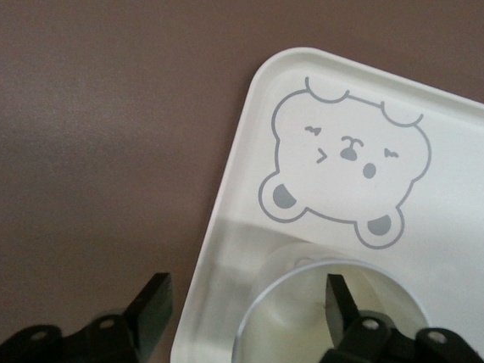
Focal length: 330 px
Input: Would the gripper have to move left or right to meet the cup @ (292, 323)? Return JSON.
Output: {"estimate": "right"}
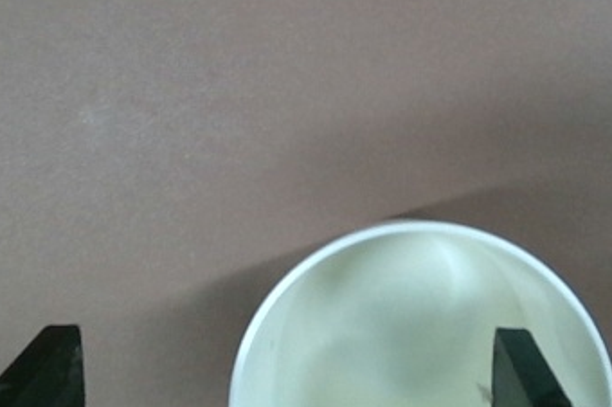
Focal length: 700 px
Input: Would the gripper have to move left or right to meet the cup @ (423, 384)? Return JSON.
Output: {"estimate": "right"}
